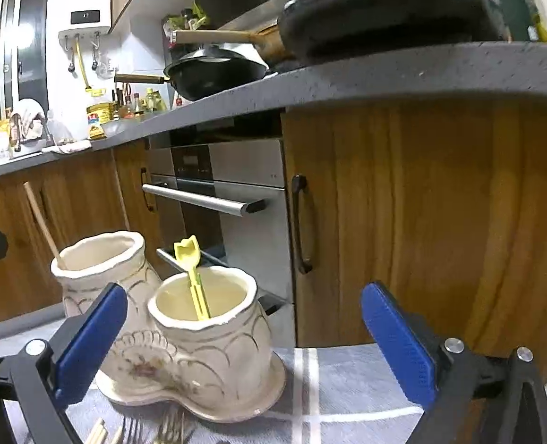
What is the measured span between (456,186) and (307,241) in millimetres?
241

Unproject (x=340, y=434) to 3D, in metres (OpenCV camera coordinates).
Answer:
(0.060, 0.173, 0.186)

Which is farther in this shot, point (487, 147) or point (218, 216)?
point (218, 216)

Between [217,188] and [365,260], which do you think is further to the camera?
[217,188]

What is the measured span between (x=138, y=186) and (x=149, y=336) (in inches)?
36.24

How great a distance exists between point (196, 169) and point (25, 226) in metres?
0.950

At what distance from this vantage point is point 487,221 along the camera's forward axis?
0.237 meters

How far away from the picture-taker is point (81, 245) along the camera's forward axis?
0.719 feet

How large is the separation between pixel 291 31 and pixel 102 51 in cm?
178.9

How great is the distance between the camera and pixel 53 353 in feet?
0.194

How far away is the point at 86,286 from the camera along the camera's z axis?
0.169m

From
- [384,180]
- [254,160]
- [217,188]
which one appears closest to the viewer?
[384,180]

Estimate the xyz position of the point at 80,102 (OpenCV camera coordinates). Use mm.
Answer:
(-1148, -713, 1353)

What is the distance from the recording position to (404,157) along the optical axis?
0.291 m

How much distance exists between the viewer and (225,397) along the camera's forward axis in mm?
188

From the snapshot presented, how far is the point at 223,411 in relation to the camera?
195 mm

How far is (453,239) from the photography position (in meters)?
0.272

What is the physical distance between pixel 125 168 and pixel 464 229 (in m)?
1.166

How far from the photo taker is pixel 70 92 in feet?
4.369

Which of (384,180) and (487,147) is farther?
(384,180)

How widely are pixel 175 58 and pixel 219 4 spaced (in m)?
0.571

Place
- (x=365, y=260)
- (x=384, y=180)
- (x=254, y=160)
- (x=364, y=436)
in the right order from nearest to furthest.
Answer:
1. (x=364, y=436)
2. (x=384, y=180)
3. (x=365, y=260)
4. (x=254, y=160)

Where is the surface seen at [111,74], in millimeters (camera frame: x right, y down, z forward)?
(-1023, -948, 1476)
